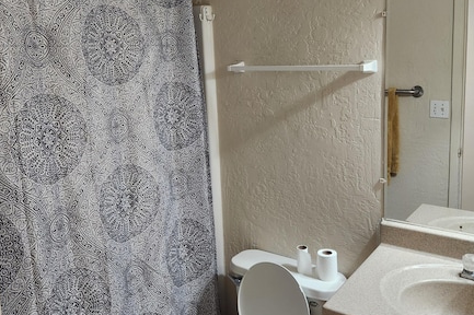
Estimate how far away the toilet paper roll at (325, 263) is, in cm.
183.4
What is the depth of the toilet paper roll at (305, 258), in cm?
191.3
